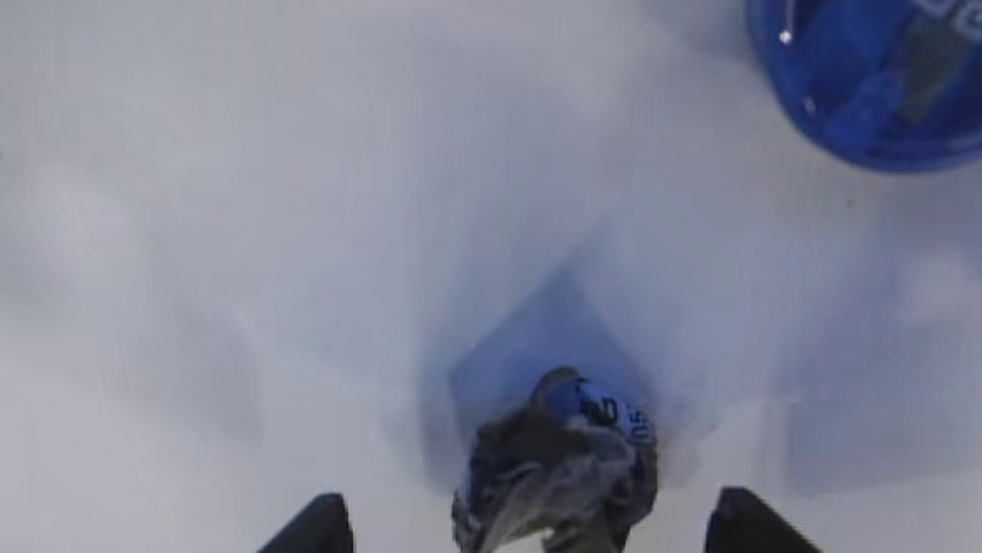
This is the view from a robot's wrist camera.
### Is the blue pencil sharpener at (900, 65) at a distance of less than 10 centimeters from the tips of the gripper fingers?
Yes

